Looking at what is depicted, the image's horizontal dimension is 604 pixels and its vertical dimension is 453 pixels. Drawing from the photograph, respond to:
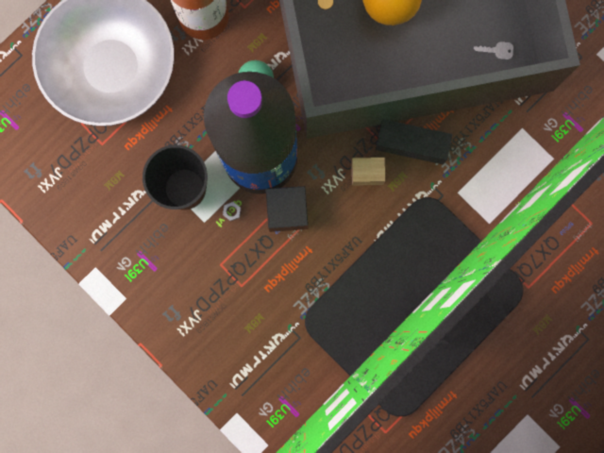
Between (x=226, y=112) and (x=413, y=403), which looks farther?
(x=413, y=403)

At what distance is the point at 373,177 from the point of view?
117.5 centimetres

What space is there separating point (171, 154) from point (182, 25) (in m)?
0.17

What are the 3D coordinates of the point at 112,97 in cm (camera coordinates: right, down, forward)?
(-22.5, -15.3, 121.2)

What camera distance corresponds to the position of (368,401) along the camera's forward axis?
71.3cm

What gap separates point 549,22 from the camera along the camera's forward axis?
114.0 centimetres

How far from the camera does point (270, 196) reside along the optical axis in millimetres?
1158

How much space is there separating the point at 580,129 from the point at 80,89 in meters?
0.60

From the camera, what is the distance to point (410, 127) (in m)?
1.18

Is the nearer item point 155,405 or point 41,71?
point 41,71

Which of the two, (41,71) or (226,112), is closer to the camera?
(226,112)

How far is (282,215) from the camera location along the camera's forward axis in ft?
3.79

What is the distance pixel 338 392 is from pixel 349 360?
0.18m

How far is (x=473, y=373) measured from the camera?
1181 mm

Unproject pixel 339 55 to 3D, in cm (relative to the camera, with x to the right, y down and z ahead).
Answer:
(4.5, -20.5, 121.8)

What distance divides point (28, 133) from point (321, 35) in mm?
368

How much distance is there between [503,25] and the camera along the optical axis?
4.003 ft
